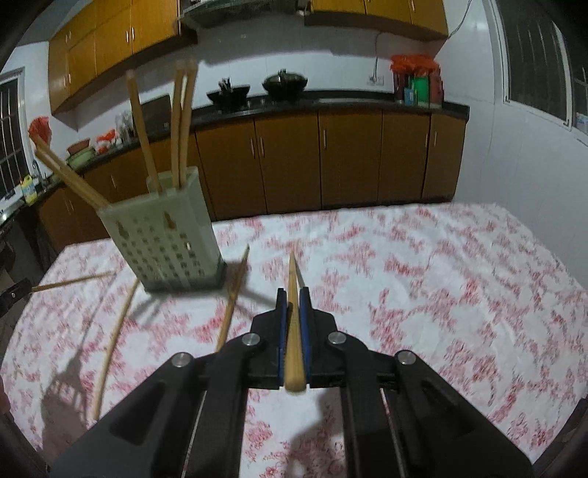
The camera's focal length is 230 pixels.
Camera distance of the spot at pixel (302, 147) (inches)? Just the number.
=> 51.3
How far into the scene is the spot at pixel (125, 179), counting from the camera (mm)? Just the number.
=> 1298
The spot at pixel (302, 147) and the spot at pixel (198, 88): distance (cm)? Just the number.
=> 109.7
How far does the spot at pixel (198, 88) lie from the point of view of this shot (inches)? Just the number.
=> 57.0
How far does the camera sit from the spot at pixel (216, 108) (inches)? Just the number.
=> 60.4
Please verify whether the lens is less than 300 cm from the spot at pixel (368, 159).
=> yes
